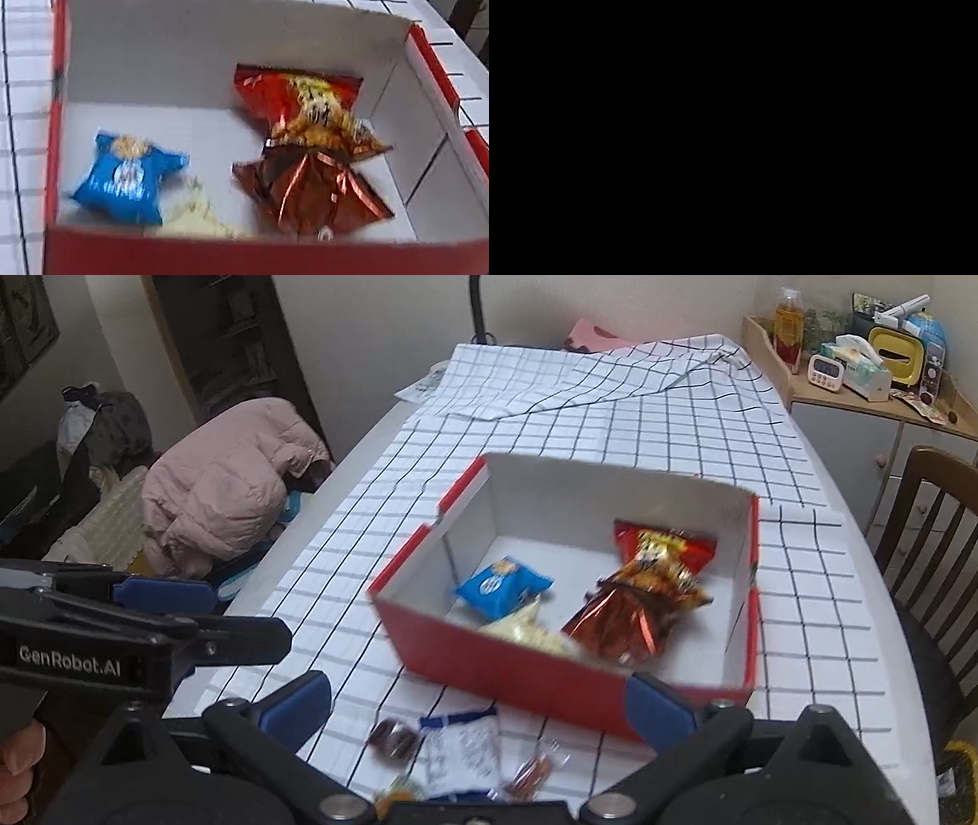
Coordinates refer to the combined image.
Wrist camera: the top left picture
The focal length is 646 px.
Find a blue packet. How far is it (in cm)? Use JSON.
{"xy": [129, 176], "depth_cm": 41.8}
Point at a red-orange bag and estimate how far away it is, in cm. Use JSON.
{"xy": [302, 114], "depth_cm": 45.7}
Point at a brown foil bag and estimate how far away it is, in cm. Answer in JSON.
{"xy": [311, 192], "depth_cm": 42.5}
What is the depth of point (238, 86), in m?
0.515
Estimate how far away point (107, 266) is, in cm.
31.7
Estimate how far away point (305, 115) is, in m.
0.456
